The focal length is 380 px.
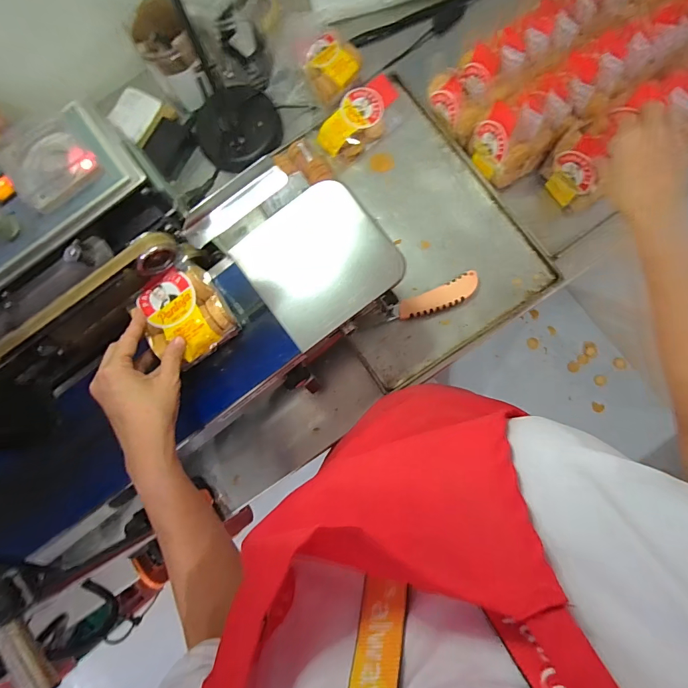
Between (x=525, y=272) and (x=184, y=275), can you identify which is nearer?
(x=184, y=275)

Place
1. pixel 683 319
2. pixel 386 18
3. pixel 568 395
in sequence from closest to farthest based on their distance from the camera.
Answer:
1. pixel 683 319
2. pixel 386 18
3. pixel 568 395

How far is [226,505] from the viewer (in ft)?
1.89

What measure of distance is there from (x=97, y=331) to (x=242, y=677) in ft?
1.31

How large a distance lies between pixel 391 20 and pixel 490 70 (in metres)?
0.26

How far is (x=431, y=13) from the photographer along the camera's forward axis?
2.149ft

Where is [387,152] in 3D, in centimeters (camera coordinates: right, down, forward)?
(7.1, -31.5, 62.5)

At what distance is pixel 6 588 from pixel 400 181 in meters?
0.65

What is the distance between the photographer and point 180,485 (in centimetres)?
35.2

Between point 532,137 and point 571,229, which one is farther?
point 571,229

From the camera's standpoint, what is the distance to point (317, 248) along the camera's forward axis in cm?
44.7

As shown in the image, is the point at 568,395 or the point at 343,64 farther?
the point at 568,395

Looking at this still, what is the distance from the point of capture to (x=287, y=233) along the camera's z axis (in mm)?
447

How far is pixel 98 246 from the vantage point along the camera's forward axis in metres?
0.40

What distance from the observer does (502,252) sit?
582 millimetres

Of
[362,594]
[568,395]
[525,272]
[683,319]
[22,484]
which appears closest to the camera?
[362,594]

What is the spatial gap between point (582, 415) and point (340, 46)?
1292mm

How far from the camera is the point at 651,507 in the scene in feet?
0.60

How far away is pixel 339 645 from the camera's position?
191mm

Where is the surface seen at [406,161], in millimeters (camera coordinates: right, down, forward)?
(101, -298, 620)

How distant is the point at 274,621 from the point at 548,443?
0.19 meters

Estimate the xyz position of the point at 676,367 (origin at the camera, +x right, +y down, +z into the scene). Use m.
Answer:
(0.310, 0.022, 0.355)

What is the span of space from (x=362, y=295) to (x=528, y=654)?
1.118 ft
